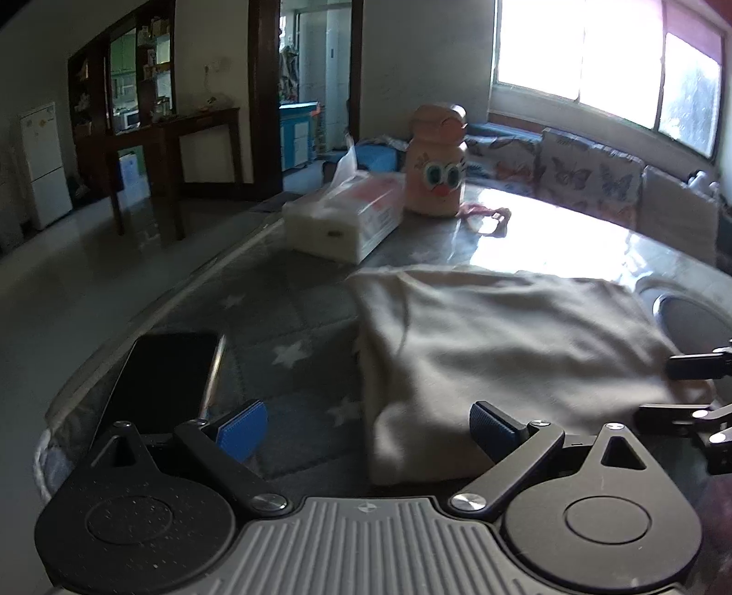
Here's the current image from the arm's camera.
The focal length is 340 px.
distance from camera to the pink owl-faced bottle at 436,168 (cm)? Its depth is about 39.8 cm.
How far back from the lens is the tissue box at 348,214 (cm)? 30.1 cm.
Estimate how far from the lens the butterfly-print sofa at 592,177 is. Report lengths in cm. 139.4 cm from the camera.
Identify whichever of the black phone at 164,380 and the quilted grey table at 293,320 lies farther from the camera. The quilted grey table sits farther back.
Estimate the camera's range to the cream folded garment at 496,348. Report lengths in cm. 19.6 cm.
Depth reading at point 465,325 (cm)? 21.9 cm or so.
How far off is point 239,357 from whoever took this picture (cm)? That's 22.0 cm.
